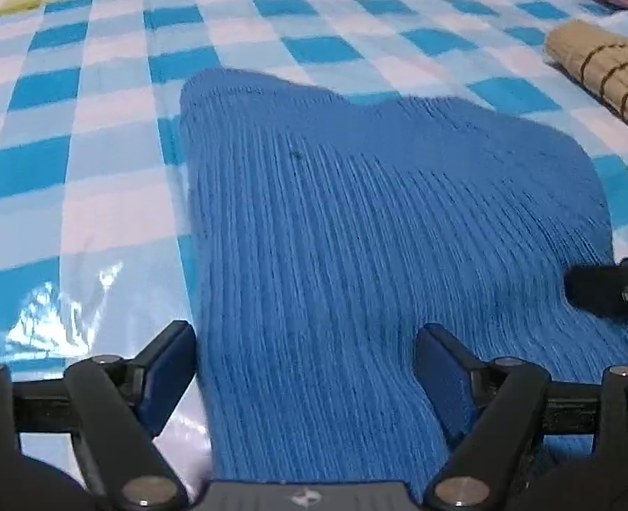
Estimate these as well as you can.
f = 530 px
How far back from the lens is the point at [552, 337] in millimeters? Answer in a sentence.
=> The distance from the camera to the point at [552, 337] comes out to 167 mm.
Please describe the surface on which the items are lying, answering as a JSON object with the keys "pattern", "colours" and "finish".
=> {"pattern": "checked", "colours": ["blue", "white"], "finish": "shiny"}
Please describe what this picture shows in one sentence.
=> A blue ribbed knit garment lies on a blue and white checked covering in front of the dark jaws of a gripper, with part of a beige, brown-striped item visible at the upper right.
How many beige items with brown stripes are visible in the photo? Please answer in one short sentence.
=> There is one beige item with brown stripes.
